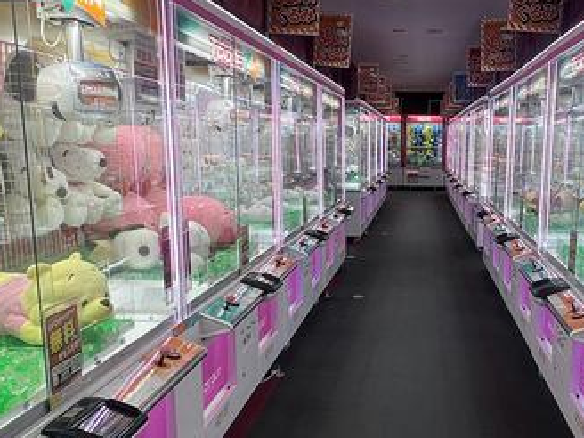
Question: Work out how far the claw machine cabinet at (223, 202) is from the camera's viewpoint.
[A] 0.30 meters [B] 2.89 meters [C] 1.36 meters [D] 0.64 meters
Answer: [B] 2.89 meters

